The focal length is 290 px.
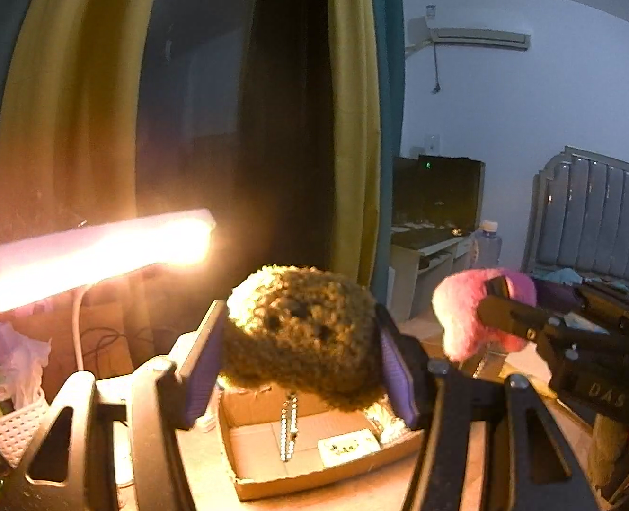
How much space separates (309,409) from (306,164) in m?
0.835

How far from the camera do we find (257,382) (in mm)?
100

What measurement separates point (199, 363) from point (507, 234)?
2.190 meters

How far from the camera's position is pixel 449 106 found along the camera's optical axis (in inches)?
68.19

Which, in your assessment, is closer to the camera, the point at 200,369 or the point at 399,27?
the point at 200,369

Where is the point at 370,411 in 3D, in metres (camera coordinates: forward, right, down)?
(0.339, 0.076, 0.207)

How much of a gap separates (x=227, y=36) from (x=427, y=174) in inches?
56.52

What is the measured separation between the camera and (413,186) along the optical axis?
5.509ft

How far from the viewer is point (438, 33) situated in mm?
1511

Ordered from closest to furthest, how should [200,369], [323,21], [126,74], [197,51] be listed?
[200,369] → [126,74] → [197,51] → [323,21]

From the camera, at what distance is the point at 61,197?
0.305 metres

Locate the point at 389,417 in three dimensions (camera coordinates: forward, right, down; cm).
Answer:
(31.7, 9.7, 20.5)

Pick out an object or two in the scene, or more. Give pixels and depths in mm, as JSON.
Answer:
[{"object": "desk lamp", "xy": [96, 253], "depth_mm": 109}, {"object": "curly brown plush", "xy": [304, 339], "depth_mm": 101}, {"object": "pink plush", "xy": [470, 315], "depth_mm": 150}, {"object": "cardboard box", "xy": [323, 457], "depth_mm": 268}]

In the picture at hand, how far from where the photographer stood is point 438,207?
1.704 m

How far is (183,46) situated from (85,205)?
64.1cm

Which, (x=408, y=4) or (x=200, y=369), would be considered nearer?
(x=200, y=369)

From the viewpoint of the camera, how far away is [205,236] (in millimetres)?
195

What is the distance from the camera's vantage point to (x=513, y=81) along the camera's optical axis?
4.656 ft
